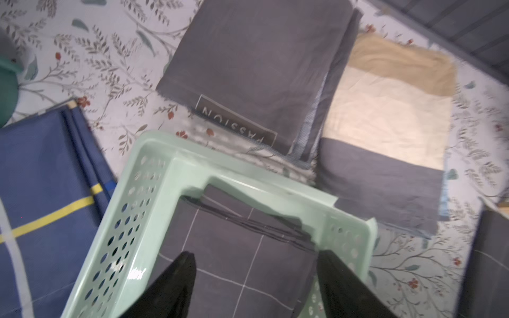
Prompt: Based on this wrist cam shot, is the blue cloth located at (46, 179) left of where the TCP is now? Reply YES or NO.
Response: YES

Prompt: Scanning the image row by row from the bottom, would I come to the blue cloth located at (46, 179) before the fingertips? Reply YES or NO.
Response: NO

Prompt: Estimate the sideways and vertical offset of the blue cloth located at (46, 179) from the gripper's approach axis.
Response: left: 23.9 centimetres, down: 2.4 centimetres

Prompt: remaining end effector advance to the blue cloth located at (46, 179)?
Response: approximately 11.1 centimetres

